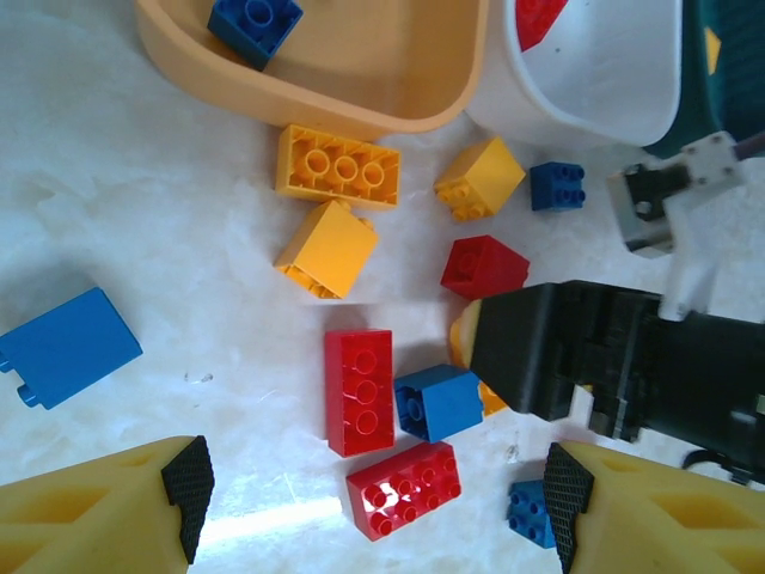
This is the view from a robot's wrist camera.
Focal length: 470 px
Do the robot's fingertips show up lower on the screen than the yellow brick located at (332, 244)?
yes
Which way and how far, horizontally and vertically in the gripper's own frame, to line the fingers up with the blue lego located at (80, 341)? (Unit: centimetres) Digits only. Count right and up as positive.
-11.4, -2.4
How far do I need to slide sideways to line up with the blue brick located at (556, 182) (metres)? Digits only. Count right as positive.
+0.123
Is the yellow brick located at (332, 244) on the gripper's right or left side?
left
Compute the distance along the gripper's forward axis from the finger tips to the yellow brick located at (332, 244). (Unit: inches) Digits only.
5.8
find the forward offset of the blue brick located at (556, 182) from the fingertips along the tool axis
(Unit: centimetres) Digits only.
25.7
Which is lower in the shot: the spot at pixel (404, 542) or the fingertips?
the spot at pixel (404, 542)
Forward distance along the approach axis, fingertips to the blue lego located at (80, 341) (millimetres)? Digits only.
82
